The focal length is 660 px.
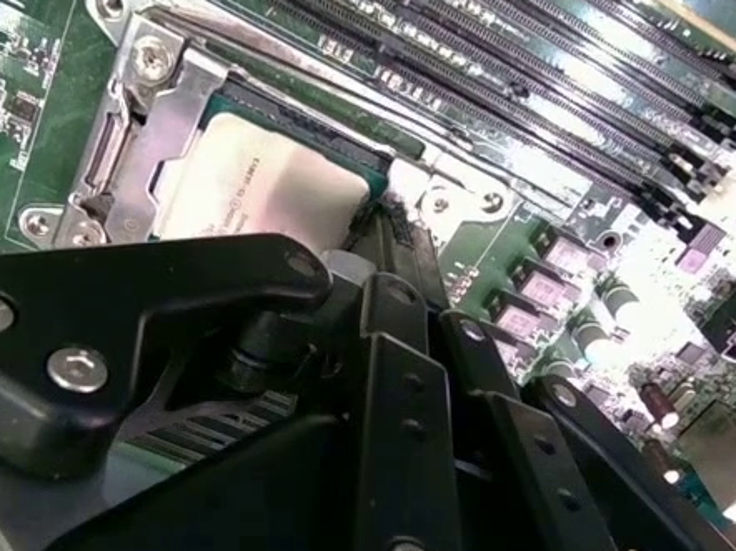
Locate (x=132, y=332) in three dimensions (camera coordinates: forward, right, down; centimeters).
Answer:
(8.1, -2.9, 0.7)

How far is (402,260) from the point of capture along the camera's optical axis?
14.5cm

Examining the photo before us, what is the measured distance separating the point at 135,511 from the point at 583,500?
0.057 meters

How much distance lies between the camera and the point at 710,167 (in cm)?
14.4

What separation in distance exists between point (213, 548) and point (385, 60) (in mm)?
108

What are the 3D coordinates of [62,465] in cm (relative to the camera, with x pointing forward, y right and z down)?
(7.0, -3.3, 2.1)

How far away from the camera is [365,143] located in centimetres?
14.9

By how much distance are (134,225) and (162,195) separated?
1.1cm

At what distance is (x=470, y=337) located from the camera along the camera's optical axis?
0.127 m

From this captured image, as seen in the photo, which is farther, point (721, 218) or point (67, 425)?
point (721, 218)

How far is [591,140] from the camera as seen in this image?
151 mm

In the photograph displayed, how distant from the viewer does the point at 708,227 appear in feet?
0.473

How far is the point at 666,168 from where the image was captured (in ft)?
0.499

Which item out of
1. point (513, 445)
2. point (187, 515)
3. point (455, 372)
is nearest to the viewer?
point (187, 515)

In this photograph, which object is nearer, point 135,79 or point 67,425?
point 67,425

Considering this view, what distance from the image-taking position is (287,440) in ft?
0.273

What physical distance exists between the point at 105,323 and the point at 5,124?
0.094m

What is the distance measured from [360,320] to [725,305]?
11.6cm

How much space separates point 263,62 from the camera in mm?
140

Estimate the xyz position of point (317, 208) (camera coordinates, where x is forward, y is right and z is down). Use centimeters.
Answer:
(15.1, -1.2, -1.5)

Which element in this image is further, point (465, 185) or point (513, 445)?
point (465, 185)

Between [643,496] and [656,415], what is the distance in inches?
3.37

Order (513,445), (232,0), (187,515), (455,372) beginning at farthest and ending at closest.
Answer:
(232,0), (455,372), (513,445), (187,515)
